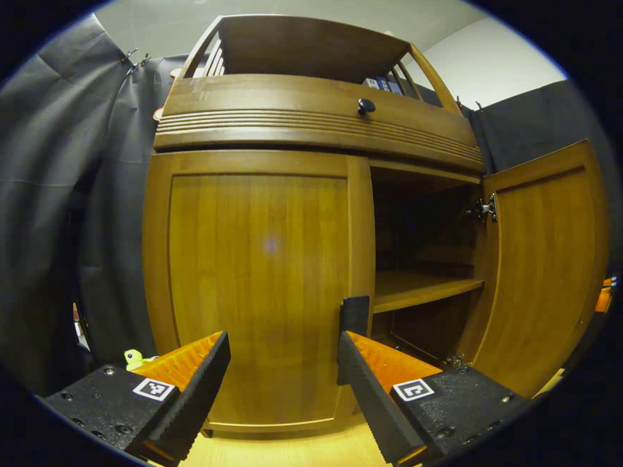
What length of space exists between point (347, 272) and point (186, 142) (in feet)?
0.806

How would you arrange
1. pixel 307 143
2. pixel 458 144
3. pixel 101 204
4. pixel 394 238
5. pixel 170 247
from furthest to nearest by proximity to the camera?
pixel 394 238
pixel 101 204
pixel 458 144
pixel 307 143
pixel 170 247

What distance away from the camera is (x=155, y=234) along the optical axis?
0.189 meters

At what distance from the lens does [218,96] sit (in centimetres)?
22.0

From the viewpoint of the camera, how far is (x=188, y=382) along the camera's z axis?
7.1 cm

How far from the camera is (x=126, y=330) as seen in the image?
0.421 m

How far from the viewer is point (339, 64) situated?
516 millimetres

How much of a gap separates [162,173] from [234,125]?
4.01 inches

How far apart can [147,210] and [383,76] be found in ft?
2.602

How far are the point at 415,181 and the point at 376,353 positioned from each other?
330mm

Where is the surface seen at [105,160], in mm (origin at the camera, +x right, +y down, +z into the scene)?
(-547, -228, 392)

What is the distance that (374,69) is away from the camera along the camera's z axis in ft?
1.736

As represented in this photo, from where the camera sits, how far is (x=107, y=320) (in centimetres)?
36.7

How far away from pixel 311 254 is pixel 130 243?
0.525m

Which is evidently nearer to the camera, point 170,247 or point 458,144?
point 170,247

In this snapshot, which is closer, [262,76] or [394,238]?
[262,76]

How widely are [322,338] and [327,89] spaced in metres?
0.367

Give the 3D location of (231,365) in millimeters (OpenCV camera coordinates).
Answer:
(-88, 176, 210)

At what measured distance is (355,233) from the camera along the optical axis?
0.252 m

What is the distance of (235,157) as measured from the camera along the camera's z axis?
0.717 feet

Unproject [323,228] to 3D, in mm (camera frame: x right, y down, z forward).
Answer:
(13, -6, 244)

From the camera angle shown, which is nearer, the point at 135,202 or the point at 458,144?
the point at 458,144

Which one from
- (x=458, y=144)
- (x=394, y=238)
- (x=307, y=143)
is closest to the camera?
(x=307, y=143)
